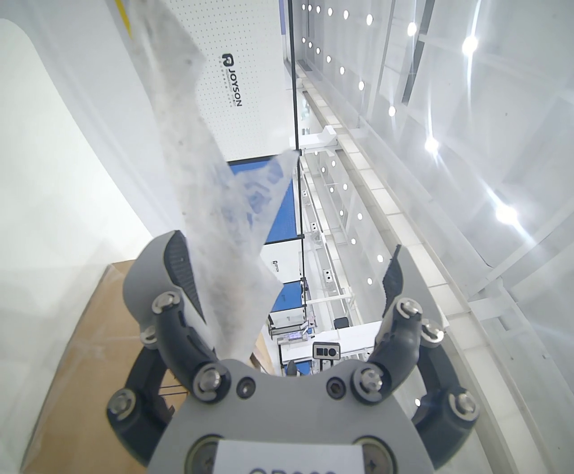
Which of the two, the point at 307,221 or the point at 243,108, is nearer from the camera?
the point at 243,108

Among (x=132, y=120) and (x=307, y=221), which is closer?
(x=132, y=120)

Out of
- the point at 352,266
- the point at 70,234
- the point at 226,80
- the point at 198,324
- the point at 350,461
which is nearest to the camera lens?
the point at 350,461

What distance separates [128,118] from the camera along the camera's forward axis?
4.169 feet

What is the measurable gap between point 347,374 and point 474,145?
519.7 cm

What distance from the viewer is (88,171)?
0.931ft

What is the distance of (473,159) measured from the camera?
3.780 meters

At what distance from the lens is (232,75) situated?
5.562 ft

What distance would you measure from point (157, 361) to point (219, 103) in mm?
2217

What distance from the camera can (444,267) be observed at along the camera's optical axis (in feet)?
17.215

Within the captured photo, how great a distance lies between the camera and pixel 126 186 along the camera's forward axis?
3.907 feet

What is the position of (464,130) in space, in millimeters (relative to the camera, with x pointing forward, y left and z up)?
(3807, -3254, 2004)

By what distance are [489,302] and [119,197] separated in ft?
19.334

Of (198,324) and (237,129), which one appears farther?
(237,129)

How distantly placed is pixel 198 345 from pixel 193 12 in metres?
2.161

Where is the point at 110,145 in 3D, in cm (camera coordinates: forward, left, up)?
(110.1, 97.2, 49.7)

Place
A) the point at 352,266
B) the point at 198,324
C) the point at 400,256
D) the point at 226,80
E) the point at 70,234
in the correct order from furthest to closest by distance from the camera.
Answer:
the point at 352,266 > the point at 226,80 > the point at 70,234 > the point at 400,256 > the point at 198,324

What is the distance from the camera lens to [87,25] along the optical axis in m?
0.972

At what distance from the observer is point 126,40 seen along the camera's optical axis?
130.5 centimetres

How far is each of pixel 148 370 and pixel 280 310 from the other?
16.452ft

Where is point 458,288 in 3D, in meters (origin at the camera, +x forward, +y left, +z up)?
(4.942, -4.001, -1.227)

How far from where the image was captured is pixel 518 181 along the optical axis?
3.091 metres

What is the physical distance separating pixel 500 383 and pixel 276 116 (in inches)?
238.42
